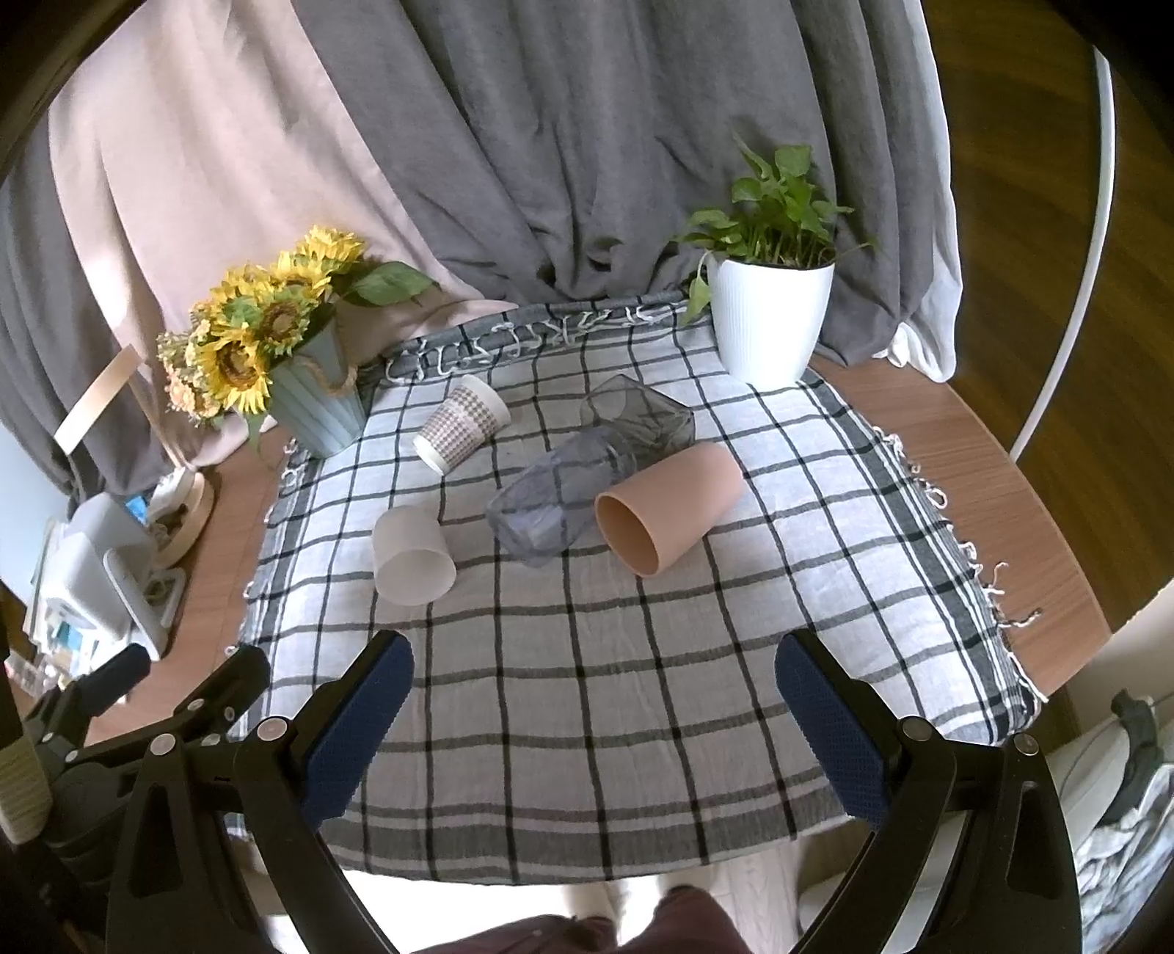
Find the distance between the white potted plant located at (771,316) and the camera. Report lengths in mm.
408 millimeters from the camera.
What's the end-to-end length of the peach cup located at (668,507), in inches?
Best guess, 4.9 inches.
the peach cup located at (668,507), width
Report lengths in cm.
Around 6.7 centimeters, I'd say.
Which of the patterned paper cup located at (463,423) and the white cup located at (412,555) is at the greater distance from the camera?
The patterned paper cup is the farther one.
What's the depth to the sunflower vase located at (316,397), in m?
The sunflower vase located at (316,397) sits about 0.456 meters away.
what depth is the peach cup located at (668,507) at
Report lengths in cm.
Close to 31.7 centimeters.
